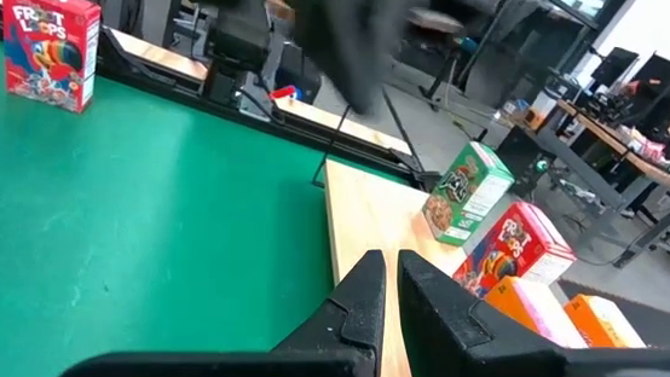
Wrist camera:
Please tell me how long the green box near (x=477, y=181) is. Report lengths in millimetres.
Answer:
about 128 millimetres
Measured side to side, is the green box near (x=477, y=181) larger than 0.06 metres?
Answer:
yep
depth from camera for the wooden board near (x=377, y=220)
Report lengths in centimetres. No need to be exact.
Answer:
about 50 centimetres
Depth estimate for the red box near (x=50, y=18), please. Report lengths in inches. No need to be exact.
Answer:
about 16 inches
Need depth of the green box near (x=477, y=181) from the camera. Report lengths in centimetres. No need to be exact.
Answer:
about 48 centimetres
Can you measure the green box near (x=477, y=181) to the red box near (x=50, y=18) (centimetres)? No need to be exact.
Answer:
about 50 centimetres
